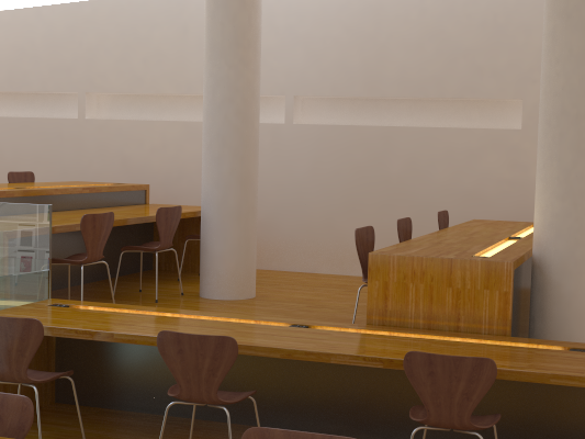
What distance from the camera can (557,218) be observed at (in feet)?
16.9

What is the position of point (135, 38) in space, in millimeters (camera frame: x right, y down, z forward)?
(-1513, -1748, 9609)

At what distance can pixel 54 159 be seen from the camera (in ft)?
32.8

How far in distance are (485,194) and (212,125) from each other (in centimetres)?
263

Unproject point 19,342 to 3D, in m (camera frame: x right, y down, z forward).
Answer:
(-1.26, 0.57, 4.61)

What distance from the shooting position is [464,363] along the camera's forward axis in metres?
3.90

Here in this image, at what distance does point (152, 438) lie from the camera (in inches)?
200

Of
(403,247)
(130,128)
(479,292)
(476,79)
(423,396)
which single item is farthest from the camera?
(130,128)

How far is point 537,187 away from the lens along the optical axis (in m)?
5.31

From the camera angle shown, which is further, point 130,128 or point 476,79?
point 130,128

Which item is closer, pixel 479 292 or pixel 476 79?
pixel 479 292

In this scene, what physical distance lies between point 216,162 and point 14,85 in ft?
12.2

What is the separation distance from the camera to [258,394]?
5303 millimetres

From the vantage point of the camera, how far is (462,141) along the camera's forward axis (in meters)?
8.54

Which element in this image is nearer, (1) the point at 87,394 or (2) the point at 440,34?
(1) the point at 87,394

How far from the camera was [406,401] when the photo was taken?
5.01 metres

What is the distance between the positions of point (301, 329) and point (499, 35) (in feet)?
14.5

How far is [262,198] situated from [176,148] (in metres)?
1.01

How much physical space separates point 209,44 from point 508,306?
3449 millimetres

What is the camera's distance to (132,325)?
495cm

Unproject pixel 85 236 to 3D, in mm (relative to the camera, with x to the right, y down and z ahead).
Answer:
(-1306, 109, 6270)

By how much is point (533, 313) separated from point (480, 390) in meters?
1.54

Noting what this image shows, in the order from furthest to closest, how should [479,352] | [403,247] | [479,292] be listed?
[403,247], [479,292], [479,352]
